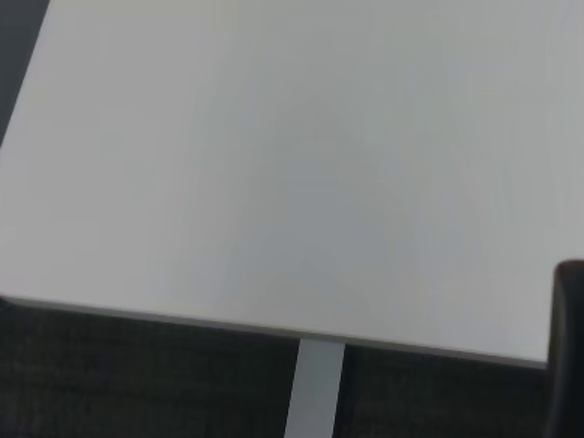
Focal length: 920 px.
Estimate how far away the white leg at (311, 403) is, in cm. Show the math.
Actual size ≈ 6.6 cm
Endpoints: (290, 401), (335, 407)
Apparent size = √((335 − 290)² + (407 − 401)²) = 45 px
Depth = focal length × actual size / apparent size = 920 × 6.6 / 45 = 134.9 cm
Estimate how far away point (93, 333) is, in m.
1.419
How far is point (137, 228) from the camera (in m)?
0.500
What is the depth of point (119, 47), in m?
0.551
